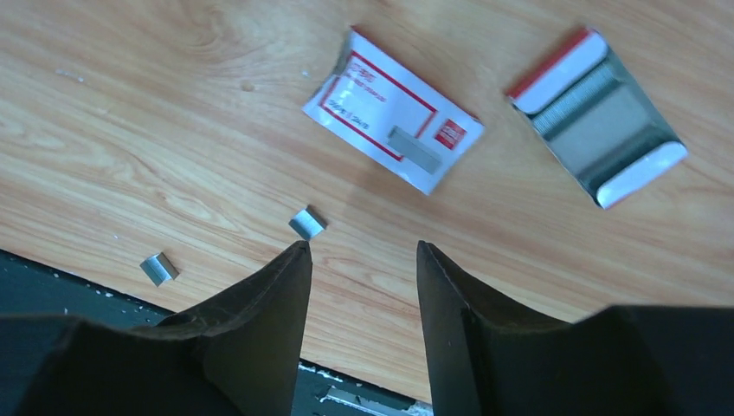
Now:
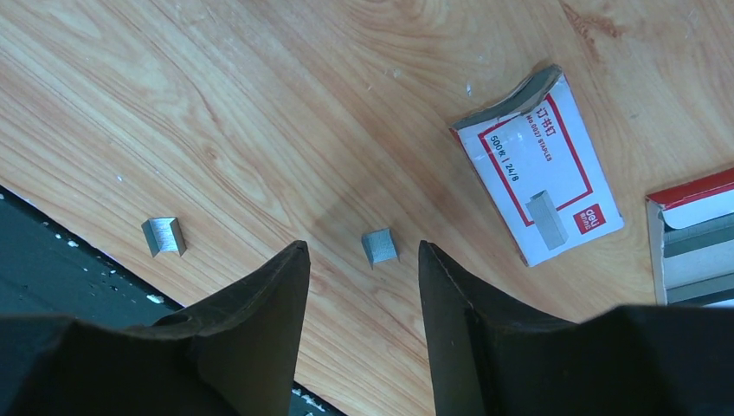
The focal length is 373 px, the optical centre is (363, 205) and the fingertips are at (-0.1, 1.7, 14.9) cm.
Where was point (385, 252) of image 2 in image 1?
[315, 226]
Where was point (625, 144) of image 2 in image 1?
[457, 60]
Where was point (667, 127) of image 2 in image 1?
[483, 29]
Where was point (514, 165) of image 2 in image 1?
[358, 116]
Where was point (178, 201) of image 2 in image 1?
[157, 239]
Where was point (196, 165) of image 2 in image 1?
[156, 208]
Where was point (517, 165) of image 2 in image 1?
[360, 115]
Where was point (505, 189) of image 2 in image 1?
[364, 138]
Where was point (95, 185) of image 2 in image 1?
[104, 247]
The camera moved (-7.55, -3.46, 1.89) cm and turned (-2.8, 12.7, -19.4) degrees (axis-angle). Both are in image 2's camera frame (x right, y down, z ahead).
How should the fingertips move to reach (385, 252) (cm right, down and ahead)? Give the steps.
Same point in image 1: (315, 226)
Lens distortion: small
With the camera's turn undone = (315, 226) rotated by (2.8, -12.7, 19.4) degrees = (227, 176)
Shift in x = 227 − 385 = -158 px
Pixels from centre = 227 − 363 = -136 px
Depth = (focal length × move right − pixels from centre × move ahead) ÷ shift = (373 × (-7.55) − (-136) × 1.89) ÷ (-158) = (-2816.15 − (-257.04)) ÷ (-158) = -2559.11 ÷ (-158) = 16.2 cm
Right of the camera = (x − centre x) × depth ÷ focal length = (385 − 363) × 16.2 ÷ 373 = 1.0 cm
Down from the camera = (y − centre y) × depth ÷ focal length = (252 − 205) × 16.2 ÷ 373 = 2.0 cm
From the fingertips = (right, down, depth) − fingertips = (1.0, 2.0, 16.2) − (-0.1, 1.7, 14.9) = (1.1, 0.3, 1.3) cm
Would the fingertips close on that exact spot? maybe
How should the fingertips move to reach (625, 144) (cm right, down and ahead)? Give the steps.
Same point in image 1: (457, 60)
Lens distortion: small
With the camera's turn undone = (457, 60) rotated by (2.8, -12.7, 19.4) degrees = (419, 71)
Shift in x = 419 − 625 = -206 px
Pixels from centre = 419 − 363 = 56 px
Depth = (focal length × move right − pixels from centre × move ahead) ÷ shift = (373 × (-7.55) − 56 × 1.89) ÷ (-206) = (-2816.15 − 105.84) ÷ (-206) = -2921.99 ÷ (-206) = 14.2 cm
Right of the camera = (x − centre x) × depth ÷ focal length = (625 − 363) × 14.2 ÷ 373 = 10.0 cm
Down from the camera = (y − centre y) × depth ÷ focal length = (144 − 205) × 14.2 ÷ 373 = -2.3 cm
From the fingertips = (right, down, depth) − fingertips = (10.0, -2.3, 14.2) − (-0.1, 1.7, 14.9) = (10.1, -4.0, -0.7) cm
Would the fingertips close on that exact spot? no
